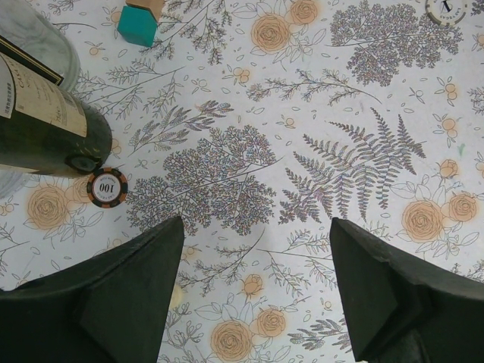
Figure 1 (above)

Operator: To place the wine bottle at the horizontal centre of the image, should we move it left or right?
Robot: Right.
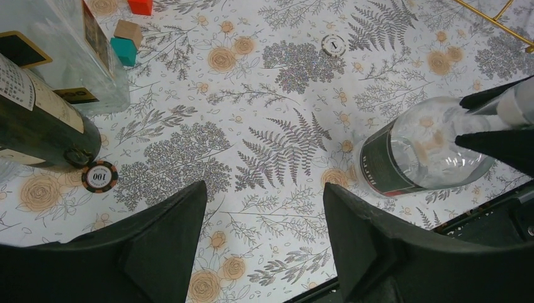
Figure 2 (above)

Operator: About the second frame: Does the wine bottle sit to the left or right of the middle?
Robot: Left.
